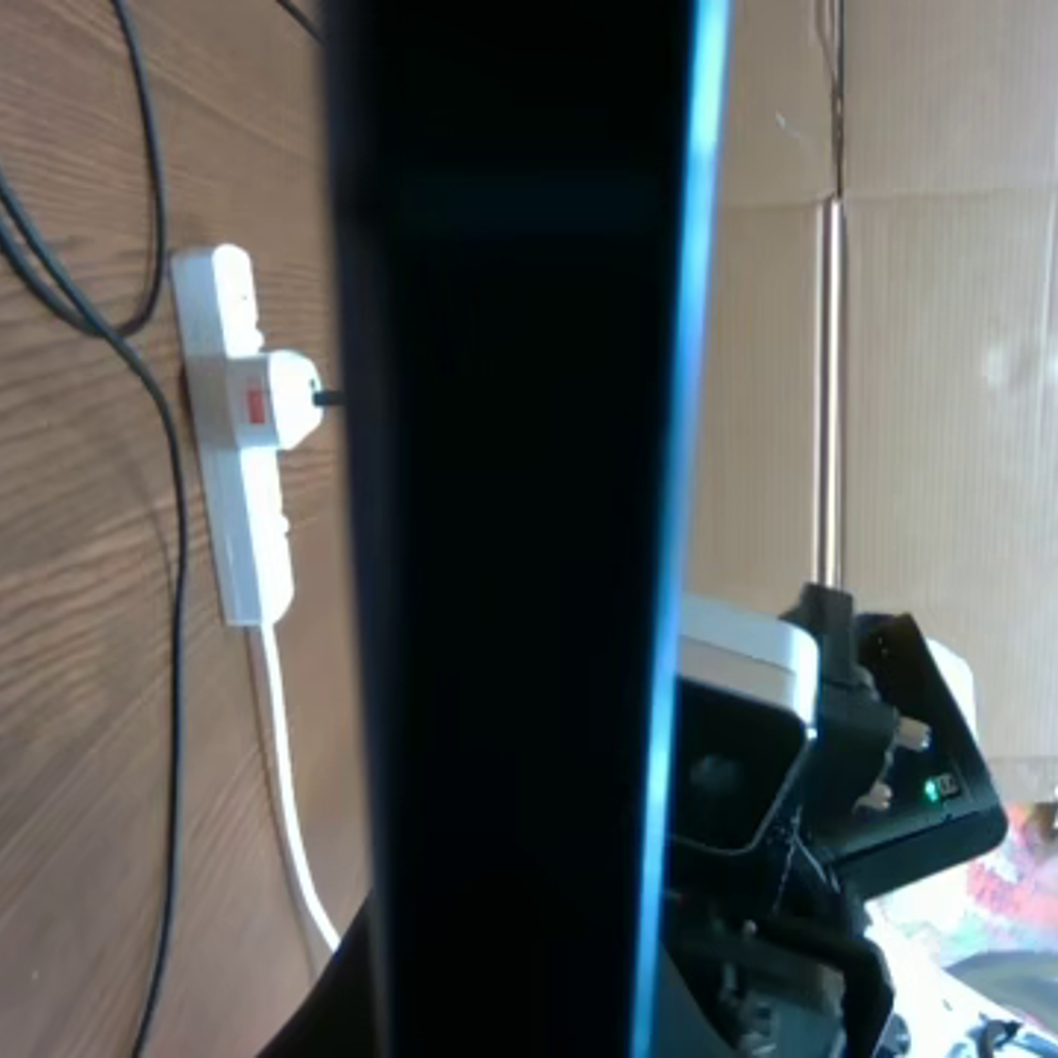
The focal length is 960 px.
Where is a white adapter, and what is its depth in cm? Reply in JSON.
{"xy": [254, 386], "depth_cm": 48.5}
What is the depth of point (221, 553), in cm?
51.8
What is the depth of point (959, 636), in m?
0.937
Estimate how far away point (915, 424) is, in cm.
88.6
